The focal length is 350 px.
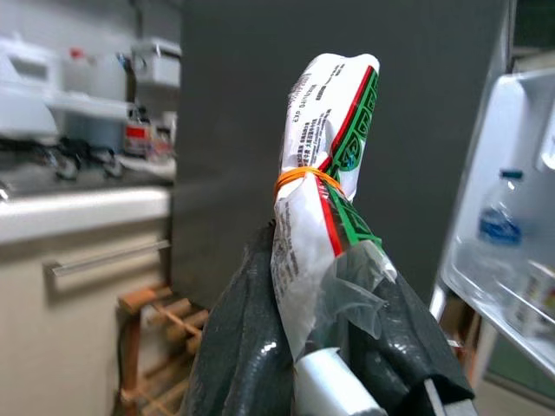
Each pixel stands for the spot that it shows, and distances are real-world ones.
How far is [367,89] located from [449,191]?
0.868 ft

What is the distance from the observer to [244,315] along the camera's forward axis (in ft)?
0.206

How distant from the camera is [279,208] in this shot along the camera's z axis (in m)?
0.079

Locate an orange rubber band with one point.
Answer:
(305, 171)

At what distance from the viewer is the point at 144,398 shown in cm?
61.6

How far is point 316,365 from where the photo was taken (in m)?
0.057

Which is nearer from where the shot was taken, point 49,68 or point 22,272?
point 22,272

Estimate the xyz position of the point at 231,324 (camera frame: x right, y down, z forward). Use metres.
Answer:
(-0.009, 0.021, 0.063)

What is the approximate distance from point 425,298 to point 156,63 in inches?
37.21

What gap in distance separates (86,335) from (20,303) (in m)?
0.120

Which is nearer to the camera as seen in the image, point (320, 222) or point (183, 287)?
point (320, 222)

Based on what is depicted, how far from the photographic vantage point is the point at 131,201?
538mm

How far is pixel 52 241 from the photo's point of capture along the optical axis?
464 mm

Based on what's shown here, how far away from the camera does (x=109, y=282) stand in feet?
1.810

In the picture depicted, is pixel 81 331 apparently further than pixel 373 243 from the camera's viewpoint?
Yes

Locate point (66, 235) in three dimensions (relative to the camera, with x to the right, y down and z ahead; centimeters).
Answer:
(-28.9, 3.7, 47.7)

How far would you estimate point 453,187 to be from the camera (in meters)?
0.340

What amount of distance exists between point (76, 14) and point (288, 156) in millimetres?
1086
